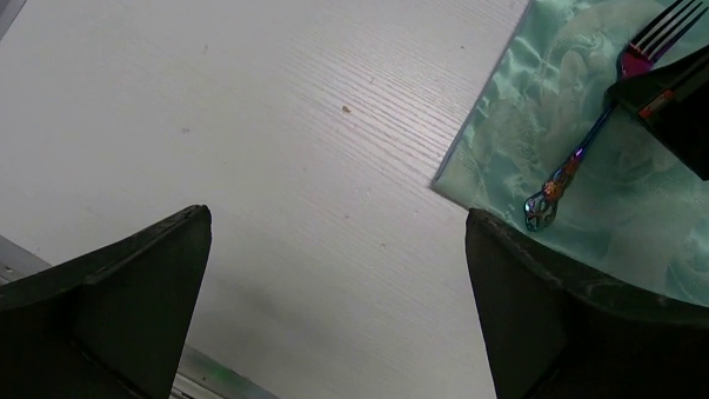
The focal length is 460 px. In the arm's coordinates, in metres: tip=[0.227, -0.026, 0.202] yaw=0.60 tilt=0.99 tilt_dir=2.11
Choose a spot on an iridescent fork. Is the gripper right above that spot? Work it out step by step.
Iridescent fork: pixel (651, 42)
Going straight down, the gripper lands at: (324, 214)
Offset right in the image: about 0.250 m
Offset up in the image: about 0.131 m
Image right, in the arm's axes = (cos(yaw), sin(yaw)) = (cos(0.60), sin(0.60)) = (0.825, 0.565)
Image up, in the arm's axes = (-sin(yaw), cos(yaw)) = (-0.565, 0.825)
Move = offset right * image right + offset up * image up = 0.250 * (0.825, 0.565) + 0.131 * (-0.565, 0.825) = (0.132, 0.249) m
Goal = tip + move = (0.227, -0.026) + (0.132, 0.249) = (0.359, 0.223) m
Distance to move = sqrt(0.132^2 + 0.249^2) = 0.282 m
Lined up (within 0.02 m)? 0.282 >= 0.02, so no
